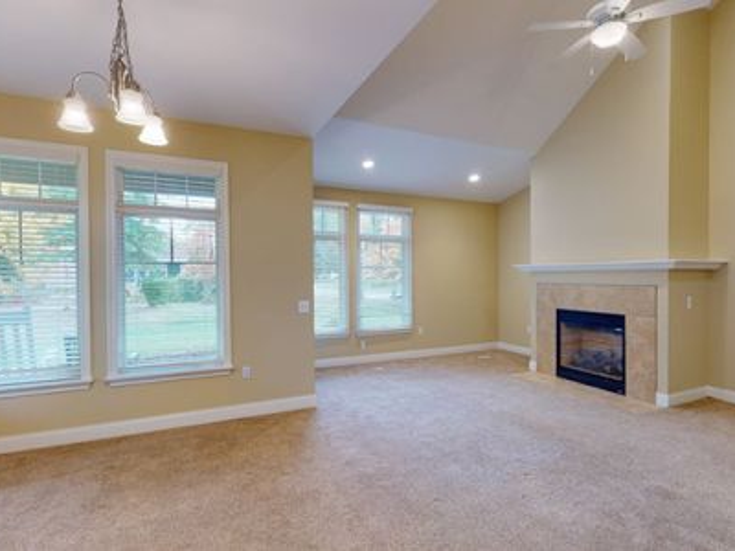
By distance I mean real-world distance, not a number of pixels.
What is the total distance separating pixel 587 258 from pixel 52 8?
5221 mm

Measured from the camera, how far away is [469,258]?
7.24 meters

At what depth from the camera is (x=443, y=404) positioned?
14.3 ft

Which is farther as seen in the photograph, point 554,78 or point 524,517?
point 554,78

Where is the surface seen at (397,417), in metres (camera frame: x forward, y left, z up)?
(4.02, -0.29, -1.33)

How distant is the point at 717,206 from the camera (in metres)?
4.34

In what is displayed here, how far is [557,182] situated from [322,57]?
12.1 ft

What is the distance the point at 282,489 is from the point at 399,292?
169 inches

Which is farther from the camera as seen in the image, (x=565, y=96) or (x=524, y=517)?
(x=565, y=96)

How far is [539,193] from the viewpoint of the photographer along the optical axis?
566 cm

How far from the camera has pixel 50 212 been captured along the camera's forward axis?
3.49 meters

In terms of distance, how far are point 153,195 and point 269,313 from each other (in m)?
1.44

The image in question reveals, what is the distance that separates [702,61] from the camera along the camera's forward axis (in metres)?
4.34

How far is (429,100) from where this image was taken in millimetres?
4441

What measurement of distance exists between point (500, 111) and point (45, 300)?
4.75 meters

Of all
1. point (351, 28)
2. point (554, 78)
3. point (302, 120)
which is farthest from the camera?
point (554, 78)

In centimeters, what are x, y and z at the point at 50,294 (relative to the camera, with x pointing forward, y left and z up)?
(349, 248, -15)

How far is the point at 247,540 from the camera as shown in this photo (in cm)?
222

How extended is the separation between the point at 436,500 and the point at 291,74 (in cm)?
302

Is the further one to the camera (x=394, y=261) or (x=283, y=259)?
(x=394, y=261)

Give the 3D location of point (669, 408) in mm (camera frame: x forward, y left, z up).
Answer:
(4107, -2981, -1311)

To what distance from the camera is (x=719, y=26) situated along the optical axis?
170 inches

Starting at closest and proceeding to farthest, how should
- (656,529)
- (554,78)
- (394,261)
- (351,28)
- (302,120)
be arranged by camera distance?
(656,529)
(351,28)
(302,120)
(554,78)
(394,261)
